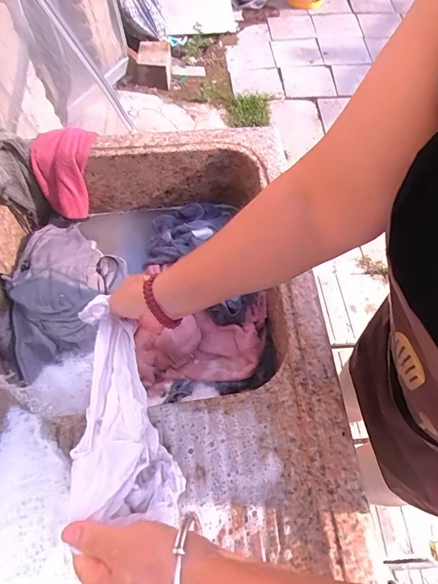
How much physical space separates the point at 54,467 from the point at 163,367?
7.90 inches

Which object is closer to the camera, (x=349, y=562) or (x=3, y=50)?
(x=349, y=562)

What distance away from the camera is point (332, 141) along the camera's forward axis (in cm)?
30.9

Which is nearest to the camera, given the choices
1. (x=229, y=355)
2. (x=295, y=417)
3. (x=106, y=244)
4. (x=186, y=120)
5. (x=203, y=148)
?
(x=295, y=417)

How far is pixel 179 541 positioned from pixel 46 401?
38.6 cm

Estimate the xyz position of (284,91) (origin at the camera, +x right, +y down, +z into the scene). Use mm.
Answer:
(362, -1113, 2068)

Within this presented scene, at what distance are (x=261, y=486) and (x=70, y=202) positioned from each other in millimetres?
548

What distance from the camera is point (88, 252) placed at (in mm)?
674

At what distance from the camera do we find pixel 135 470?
355mm

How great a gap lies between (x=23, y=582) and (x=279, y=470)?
30.4cm

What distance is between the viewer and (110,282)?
26.65 inches

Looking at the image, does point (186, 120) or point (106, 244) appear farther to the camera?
point (186, 120)

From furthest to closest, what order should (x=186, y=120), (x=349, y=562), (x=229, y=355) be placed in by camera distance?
(x=186, y=120) > (x=229, y=355) > (x=349, y=562)

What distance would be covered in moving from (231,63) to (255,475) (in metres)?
2.300

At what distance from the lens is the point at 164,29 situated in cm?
204.0

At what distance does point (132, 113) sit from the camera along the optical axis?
1718mm

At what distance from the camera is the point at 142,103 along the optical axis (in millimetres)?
1758

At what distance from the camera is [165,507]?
0.350 meters

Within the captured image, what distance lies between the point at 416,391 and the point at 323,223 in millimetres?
164

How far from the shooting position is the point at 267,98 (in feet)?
6.591

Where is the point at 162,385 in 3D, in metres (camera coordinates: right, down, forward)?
(-0.090, 0.148, 0.591)

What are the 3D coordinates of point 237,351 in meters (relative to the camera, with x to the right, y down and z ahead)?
(0.029, 0.093, 0.583)

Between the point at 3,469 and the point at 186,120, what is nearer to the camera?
the point at 3,469
